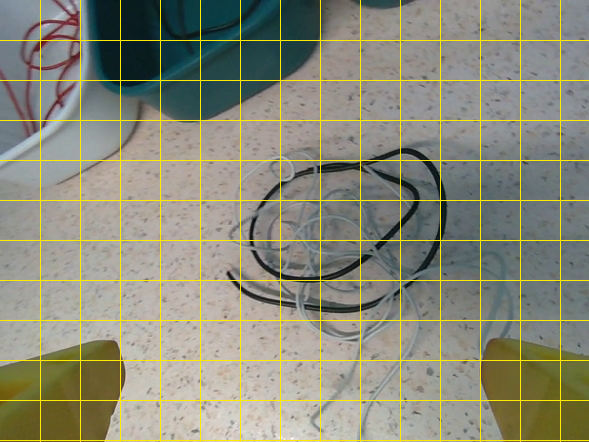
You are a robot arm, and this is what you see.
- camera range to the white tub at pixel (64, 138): 27.1 centimetres
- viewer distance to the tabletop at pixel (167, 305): 25.7 centimetres
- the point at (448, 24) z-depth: 22.9 centimetres
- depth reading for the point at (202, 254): 25.7 centimetres
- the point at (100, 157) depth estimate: 31.1 centimetres
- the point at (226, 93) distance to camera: 25.6 centimetres
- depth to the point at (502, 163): 19.6 centimetres
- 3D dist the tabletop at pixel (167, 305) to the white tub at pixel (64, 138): 14.9 centimetres
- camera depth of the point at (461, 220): 19.7 centimetres
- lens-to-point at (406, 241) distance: 20.5 centimetres
